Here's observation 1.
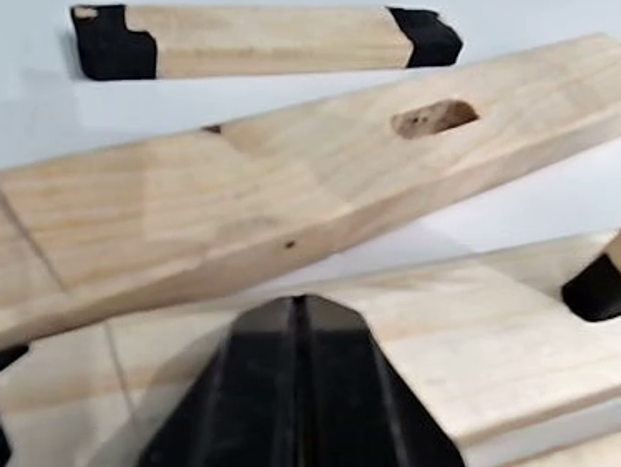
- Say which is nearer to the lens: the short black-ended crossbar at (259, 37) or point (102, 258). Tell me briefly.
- Point (102, 258) is closest.
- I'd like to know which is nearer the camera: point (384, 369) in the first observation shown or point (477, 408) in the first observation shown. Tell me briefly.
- point (384, 369) in the first observation shown
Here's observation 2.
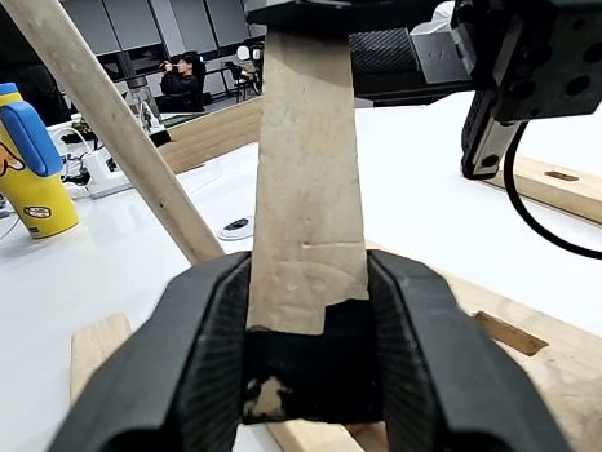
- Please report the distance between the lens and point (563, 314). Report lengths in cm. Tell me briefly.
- That's 21.7 cm.
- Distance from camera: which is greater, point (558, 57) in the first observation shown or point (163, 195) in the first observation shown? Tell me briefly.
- Looks like point (558, 57) in the first observation shown.
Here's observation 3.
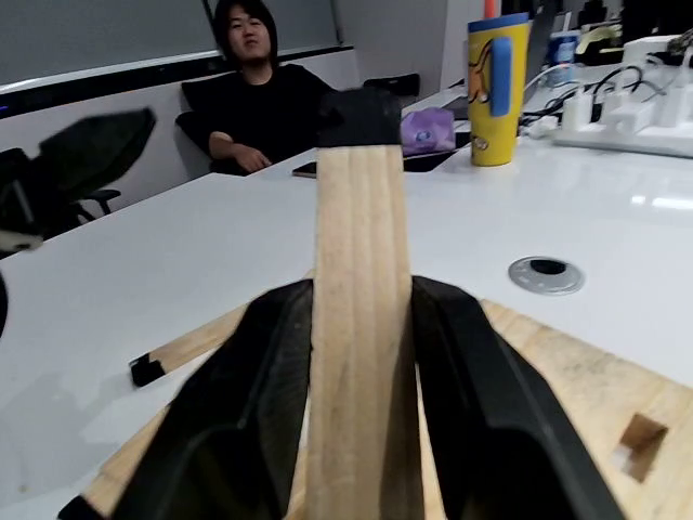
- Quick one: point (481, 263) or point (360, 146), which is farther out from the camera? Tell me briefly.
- Point (481, 263) is the farther one.
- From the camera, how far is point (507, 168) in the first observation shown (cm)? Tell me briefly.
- About 15.9 cm.
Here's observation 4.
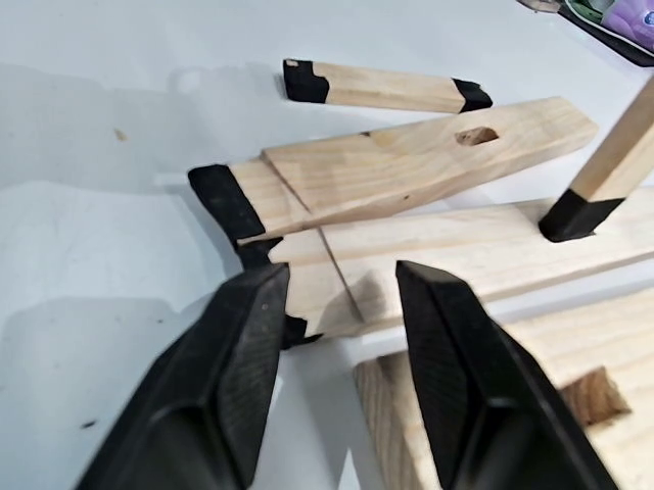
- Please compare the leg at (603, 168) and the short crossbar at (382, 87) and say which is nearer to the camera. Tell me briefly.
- The leg is the nearer one.
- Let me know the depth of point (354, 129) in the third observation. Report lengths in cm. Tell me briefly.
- Close to 11.5 cm.
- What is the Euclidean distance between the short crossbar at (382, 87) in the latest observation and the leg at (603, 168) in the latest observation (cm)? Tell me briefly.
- The distance is about 13.7 cm.
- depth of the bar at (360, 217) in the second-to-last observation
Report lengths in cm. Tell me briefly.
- The camera is 10.2 cm from the bar at (360, 217) in the second-to-last observation.
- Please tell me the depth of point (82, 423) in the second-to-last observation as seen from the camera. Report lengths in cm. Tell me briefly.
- I'd say 23.5 cm.
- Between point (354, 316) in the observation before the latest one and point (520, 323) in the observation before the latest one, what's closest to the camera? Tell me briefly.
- Going with point (354, 316) in the observation before the latest one.
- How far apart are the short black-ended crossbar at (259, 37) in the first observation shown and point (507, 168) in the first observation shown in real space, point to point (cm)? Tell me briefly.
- Close to 9.0 cm.
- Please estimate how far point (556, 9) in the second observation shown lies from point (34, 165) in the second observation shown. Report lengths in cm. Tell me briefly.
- It's about 61.3 cm.
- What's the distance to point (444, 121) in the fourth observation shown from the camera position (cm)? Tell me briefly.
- That's 18.4 cm.
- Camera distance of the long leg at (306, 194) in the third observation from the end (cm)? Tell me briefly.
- About 10.3 cm from the camera.
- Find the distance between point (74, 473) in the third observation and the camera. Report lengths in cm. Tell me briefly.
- I'd estimate 20.2 cm.
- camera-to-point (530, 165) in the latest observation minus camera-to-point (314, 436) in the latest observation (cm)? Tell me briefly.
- I'd say 10.8 cm.
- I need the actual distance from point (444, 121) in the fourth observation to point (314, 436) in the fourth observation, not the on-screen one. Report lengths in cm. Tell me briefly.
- ~17.7 cm
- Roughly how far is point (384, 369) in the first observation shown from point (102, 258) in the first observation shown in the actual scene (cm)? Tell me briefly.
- It comes to 5.9 cm.
